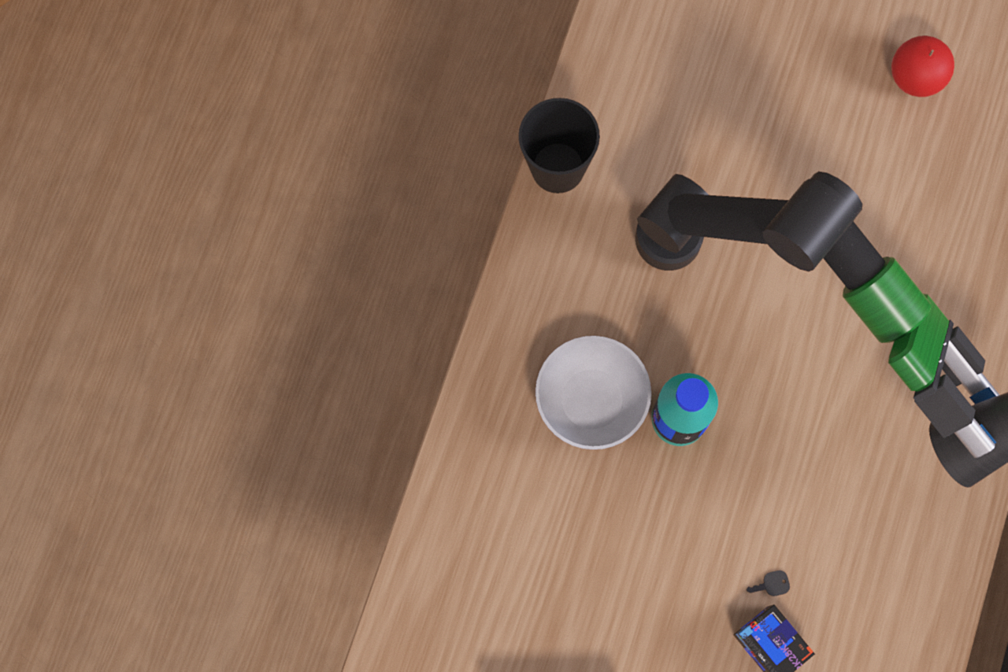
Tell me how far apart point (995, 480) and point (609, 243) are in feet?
1.515

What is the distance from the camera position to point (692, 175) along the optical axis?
157.3cm

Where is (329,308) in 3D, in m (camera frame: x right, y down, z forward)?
(-0.262, -0.042, 2.212)

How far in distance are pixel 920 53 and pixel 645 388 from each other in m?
0.457

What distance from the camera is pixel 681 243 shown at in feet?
4.761

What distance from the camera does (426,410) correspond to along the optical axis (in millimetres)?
2173

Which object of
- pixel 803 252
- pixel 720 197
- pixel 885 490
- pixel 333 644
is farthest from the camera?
pixel 333 644

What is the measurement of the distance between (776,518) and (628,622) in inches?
7.21

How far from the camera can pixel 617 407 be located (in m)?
1.514

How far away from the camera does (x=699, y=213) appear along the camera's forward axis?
1383 mm

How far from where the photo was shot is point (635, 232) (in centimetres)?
154.6

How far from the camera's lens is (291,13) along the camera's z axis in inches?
91.37

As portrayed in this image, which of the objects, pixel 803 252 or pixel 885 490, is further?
pixel 885 490

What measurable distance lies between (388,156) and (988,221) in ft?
3.287

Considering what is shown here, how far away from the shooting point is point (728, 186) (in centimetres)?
157.0

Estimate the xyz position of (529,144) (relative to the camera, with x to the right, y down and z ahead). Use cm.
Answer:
(2.7, -20.0, 153.5)

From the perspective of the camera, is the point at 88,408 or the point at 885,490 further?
the point at 88,408
